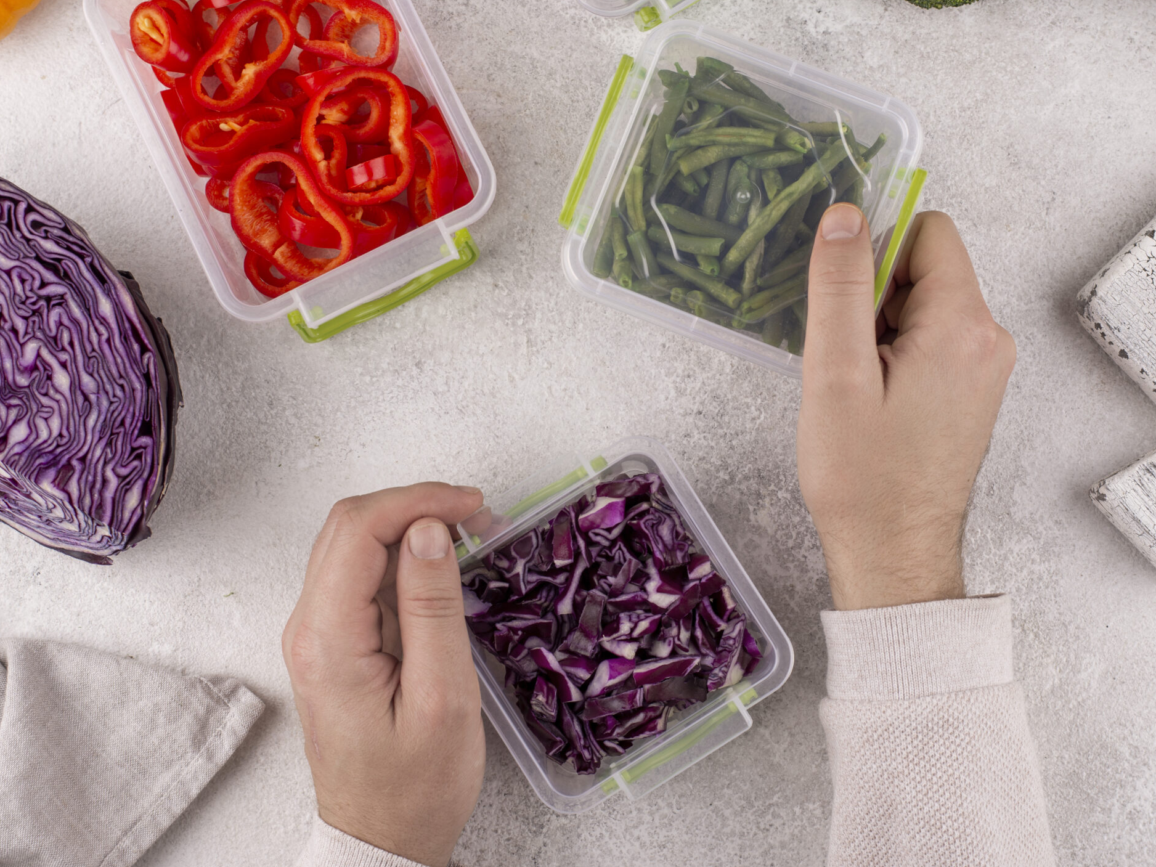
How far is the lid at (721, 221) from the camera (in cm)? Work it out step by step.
Edge pixels: (598, 122), (900, 245)
Physical size ≈ 12.8 cm
Size in pixels = √((900 - 598)² + (245 - 122)²) = 326 px
Focal length ≈ 2190 px
Depth = focal length × physical size / size in pixels = 2190 × 12.8 / 326 = 86.0 cm
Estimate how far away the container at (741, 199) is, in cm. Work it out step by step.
Edge pixels: (597, 127), (897, 248)
Physical size ≈ 12.7 cm
Size in pixels = √((897 - 597)² + (248 - 127)²) = 323 px
Depth = focal length × physical size / size in pixels = 2190 × 12.7 / 323 = 86.1 cm
